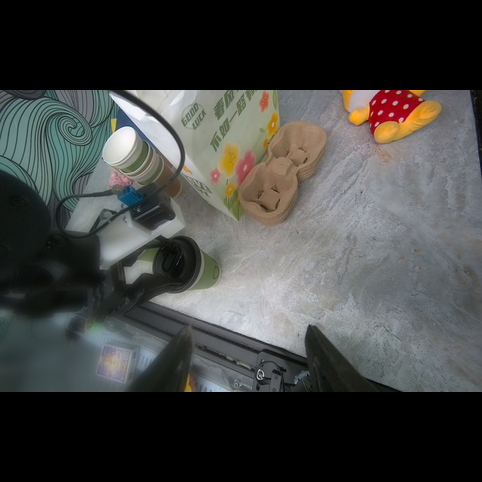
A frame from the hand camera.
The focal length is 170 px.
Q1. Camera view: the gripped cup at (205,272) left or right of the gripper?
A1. left

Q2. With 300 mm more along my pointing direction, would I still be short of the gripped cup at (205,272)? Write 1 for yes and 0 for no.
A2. 0

